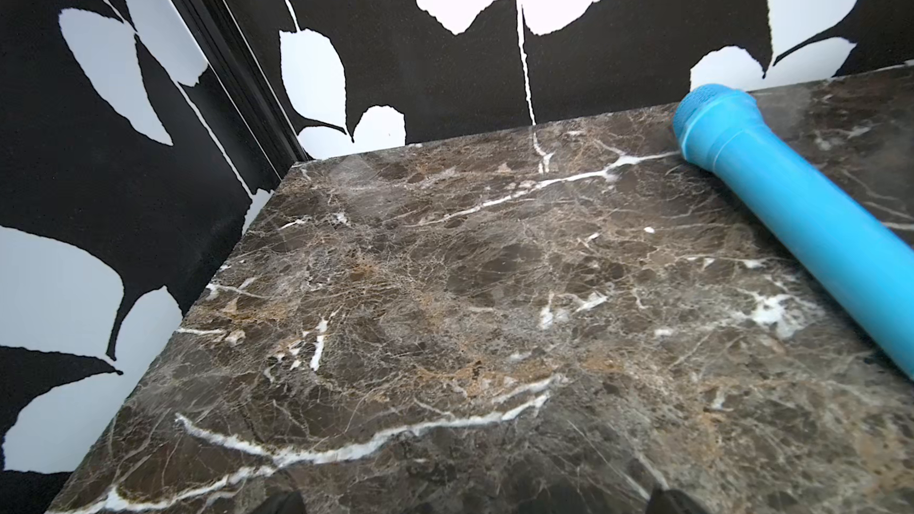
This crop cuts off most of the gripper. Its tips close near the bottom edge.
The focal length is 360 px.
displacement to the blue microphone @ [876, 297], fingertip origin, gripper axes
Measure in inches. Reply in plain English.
The three-part move needed to put the fingertips on the blue microphone is 7.0 inches right, 0.7 inches up and 3.1 inches forward.

